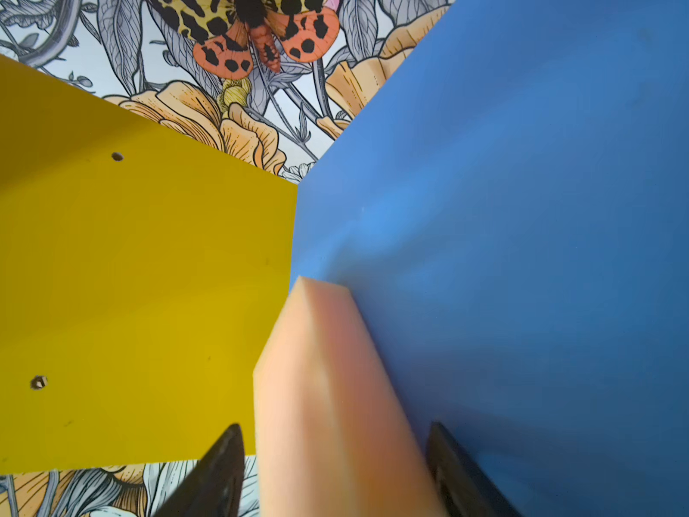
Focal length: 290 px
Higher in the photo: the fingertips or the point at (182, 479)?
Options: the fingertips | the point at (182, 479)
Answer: the fingertips
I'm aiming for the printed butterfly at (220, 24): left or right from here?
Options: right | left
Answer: left
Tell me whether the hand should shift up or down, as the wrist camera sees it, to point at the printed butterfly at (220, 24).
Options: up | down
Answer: up
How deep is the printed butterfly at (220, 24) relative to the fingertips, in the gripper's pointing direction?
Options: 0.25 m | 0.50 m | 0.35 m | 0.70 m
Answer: 0.25 m
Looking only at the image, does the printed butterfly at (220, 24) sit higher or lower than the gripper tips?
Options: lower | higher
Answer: higher
